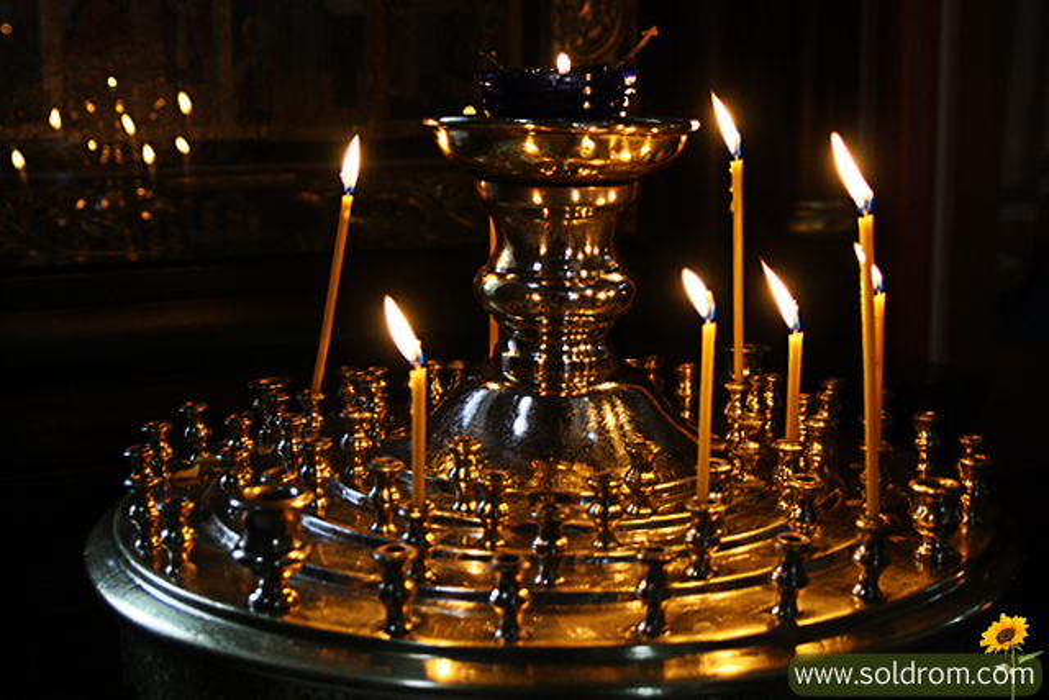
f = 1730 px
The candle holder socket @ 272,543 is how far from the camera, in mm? 677 mm
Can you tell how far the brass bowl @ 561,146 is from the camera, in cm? 75.0 cm
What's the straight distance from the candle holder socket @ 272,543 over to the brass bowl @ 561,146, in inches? 8.4 in
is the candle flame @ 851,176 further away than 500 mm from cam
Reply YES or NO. YES
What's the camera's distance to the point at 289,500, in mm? 678 mm
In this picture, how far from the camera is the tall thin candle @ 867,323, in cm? 73.7 cm
